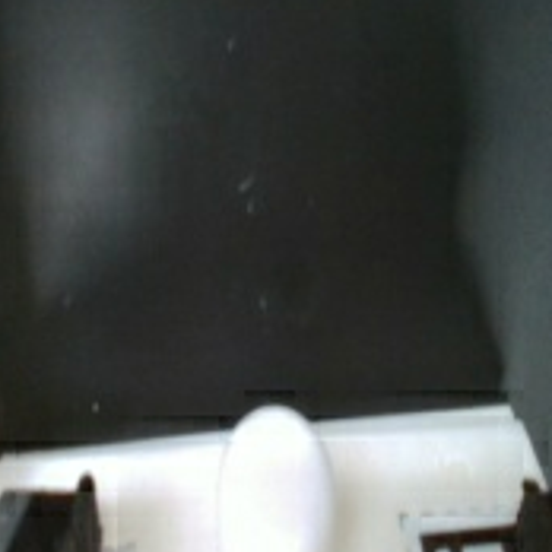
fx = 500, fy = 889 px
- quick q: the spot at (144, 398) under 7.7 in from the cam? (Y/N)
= Y
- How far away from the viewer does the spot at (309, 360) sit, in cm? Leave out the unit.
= 10.5
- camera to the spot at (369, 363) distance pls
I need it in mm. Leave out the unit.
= 107
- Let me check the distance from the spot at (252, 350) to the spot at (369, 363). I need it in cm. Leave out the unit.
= 2.5
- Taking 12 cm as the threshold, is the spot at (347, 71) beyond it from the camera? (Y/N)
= N
